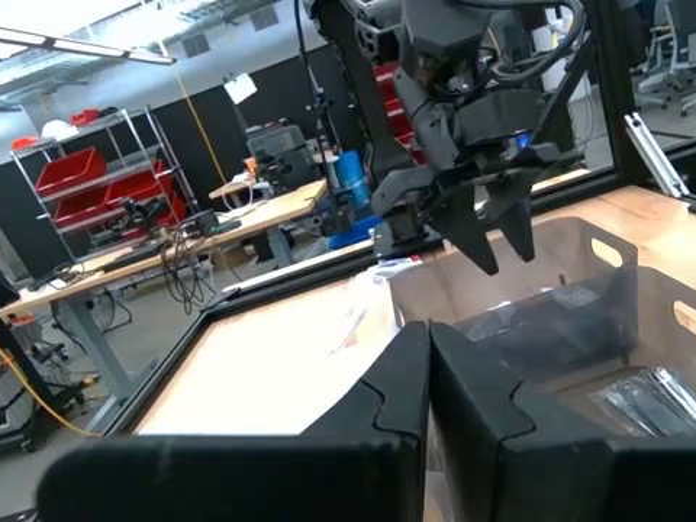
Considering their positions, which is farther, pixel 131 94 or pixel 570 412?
pixel 131 94

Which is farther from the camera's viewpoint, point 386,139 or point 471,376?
point 386,139

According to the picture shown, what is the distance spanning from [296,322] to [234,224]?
166.7cm

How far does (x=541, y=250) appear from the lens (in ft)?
1.504

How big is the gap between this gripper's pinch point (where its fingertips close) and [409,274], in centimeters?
35.7

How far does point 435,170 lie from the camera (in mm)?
361

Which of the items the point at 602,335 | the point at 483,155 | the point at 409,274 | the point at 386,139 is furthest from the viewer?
the point at 386,139

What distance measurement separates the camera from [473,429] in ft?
0.223

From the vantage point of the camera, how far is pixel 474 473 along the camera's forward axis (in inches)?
2.71

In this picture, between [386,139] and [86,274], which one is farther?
[86,274]

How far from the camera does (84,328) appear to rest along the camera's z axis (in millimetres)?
2718

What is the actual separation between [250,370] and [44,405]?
8.812ft

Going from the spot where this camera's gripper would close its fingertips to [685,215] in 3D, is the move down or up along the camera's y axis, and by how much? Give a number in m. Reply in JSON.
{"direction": "up", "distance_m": 0.076}

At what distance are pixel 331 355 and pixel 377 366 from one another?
0.470m

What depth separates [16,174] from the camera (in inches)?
185.98

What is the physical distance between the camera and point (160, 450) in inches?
1.45

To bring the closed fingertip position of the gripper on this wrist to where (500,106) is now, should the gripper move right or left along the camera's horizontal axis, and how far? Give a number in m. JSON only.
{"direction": "right", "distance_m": 0.094}

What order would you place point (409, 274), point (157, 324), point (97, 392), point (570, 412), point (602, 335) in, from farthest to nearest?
1. point (157, 324)
2. point (97, 392)
3. point (409, 274)
4. point (602, 335)
5. point (570, 412)

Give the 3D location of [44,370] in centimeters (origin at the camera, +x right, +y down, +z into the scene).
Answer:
(-190.8, 69.3, 310.3)

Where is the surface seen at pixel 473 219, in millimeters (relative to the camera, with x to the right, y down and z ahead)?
(100, -33, 367)

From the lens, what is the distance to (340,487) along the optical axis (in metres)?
0.036

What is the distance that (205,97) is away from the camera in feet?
14.468

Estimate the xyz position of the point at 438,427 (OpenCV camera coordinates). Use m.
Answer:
(0.018, 0.033, 0.093)

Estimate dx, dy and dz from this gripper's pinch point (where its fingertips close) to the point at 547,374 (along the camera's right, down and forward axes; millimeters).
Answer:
(132, 66, 236)

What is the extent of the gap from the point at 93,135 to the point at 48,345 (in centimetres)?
214.5

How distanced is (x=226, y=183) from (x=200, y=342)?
13.388 feet

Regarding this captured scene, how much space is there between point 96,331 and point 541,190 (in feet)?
8.986
